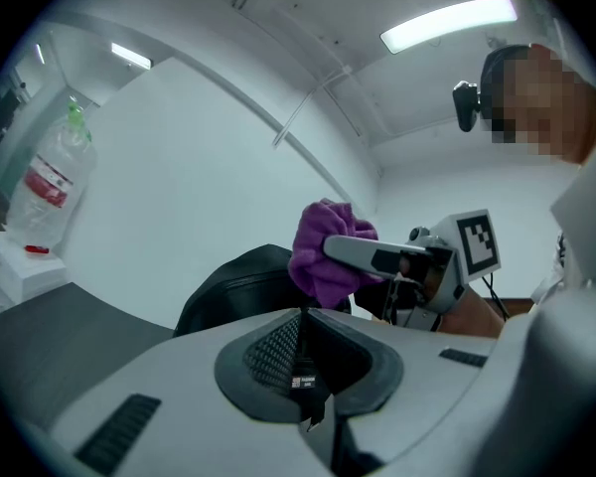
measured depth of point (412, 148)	1.47 metres.
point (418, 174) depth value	1.49 metres.
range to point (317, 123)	1.17 metres.
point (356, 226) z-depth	0.18 metres.
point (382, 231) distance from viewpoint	1.60 metres.
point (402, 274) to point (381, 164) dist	2.39 metres.
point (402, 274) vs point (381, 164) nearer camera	Point (402, 274).
